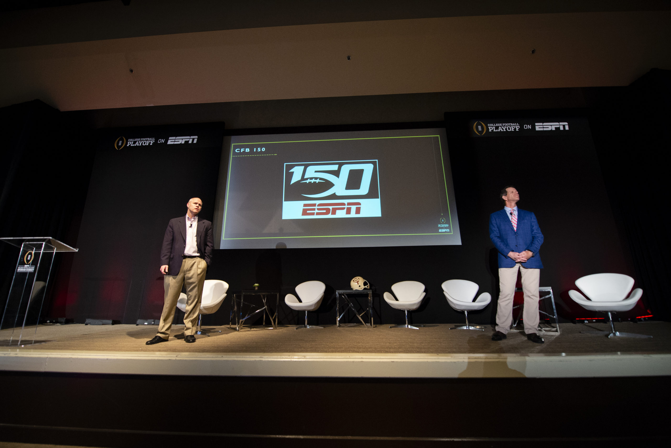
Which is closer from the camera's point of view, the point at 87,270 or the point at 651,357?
the point at 651,357

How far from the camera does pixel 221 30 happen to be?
3561 mm

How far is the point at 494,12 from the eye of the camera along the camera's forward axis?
3.41 metres

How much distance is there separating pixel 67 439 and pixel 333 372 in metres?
1.52

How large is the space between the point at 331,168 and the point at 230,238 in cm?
203

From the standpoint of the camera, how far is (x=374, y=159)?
191 inches

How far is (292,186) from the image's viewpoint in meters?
4.82

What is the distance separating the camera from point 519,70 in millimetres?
4105

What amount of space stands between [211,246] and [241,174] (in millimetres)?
2101

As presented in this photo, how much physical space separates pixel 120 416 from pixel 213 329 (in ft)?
7.68

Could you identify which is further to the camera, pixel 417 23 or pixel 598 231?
pixel 598 231

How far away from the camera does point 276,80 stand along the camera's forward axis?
427 centimetres

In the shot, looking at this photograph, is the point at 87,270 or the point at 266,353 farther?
the point at 87,270

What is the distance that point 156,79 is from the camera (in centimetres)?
414

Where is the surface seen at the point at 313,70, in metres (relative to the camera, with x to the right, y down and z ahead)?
(-0.31, -2.18, 4.12)

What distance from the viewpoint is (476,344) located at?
2.52 meters

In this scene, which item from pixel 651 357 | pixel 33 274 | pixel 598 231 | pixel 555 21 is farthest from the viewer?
pixel 598 231

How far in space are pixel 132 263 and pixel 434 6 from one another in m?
5.72

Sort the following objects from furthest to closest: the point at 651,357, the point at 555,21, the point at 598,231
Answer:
the point at 598,231 > the point at 555,21 > the point at 651,357

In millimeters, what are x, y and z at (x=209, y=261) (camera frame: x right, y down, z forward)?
(-1363, 406, 3129)

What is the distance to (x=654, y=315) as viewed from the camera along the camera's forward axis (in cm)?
404

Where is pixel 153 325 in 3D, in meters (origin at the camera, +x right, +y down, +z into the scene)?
(-2.78, 1.54, 4.43)

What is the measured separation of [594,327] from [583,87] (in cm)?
367
